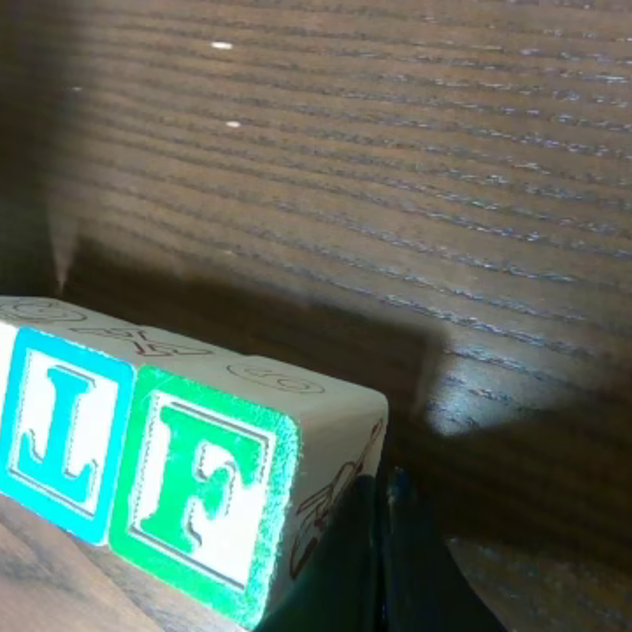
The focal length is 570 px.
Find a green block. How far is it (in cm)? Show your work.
Pixel: (213, 446)
Edge pixels: (181, 588), (223, 392)
Size in pixels = sqrt((223 - 181)^2 + (588 - 392)^2) = 200 px
Real size: about 2.9 cm
Depth = focal length * real size / size in pixels = 570 * 2.9 / 200 = 8.3 cm
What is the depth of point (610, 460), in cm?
8.5
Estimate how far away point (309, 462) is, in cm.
7.7
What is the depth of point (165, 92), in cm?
12.5
